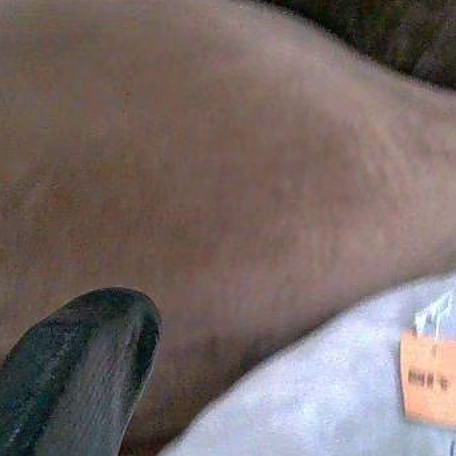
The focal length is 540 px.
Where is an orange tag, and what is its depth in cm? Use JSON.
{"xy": [434, 367], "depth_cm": 32.4}
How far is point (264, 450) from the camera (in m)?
0.279
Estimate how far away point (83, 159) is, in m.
0.375
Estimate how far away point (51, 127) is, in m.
0.387
